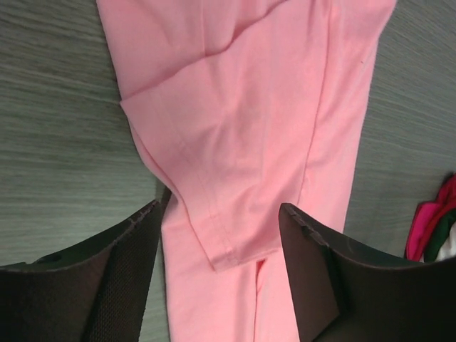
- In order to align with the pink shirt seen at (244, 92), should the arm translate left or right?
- Right.
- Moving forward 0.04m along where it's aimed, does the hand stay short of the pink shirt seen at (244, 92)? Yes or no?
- yes
